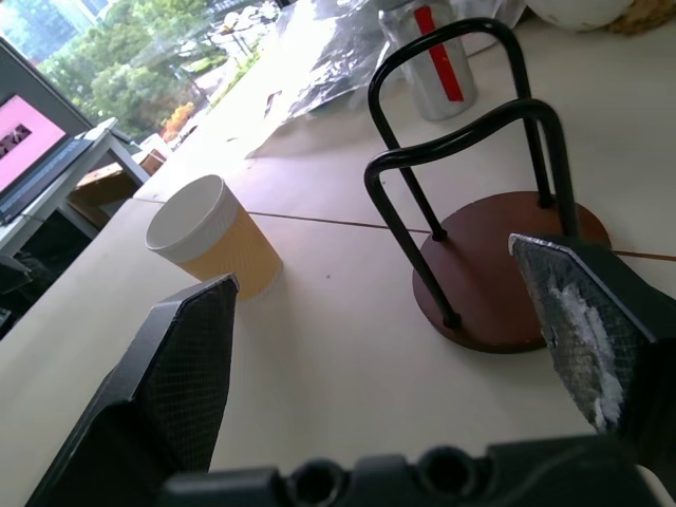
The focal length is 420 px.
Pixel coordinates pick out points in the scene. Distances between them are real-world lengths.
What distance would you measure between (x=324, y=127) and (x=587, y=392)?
0.45 meters

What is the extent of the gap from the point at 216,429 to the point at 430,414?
0.13m

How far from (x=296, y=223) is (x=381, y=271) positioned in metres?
0.12

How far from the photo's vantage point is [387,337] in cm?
22.9

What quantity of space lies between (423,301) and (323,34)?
1.257ft

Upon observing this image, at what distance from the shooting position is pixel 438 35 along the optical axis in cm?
18.6

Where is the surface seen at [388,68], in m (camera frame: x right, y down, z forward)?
(0.027, -0.090, 0.202)

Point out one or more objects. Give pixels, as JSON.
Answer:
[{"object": "holder", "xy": [496, 264]}]

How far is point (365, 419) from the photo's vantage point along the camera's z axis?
201 millimetres

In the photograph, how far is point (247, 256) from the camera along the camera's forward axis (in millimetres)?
312

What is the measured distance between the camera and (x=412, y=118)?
39.3 centimetres

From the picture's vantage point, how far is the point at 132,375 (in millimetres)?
63

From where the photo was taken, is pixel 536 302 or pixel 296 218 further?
pixel 296 218

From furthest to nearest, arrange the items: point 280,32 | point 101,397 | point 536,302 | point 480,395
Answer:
point 280,32 → point 480,395 → point 536,302 → point 101,397

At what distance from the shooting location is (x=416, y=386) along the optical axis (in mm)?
199

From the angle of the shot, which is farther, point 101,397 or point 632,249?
point 632,249

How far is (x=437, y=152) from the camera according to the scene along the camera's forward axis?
0.13 m

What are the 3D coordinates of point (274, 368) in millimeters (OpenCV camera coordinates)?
(-36, 72, 259)
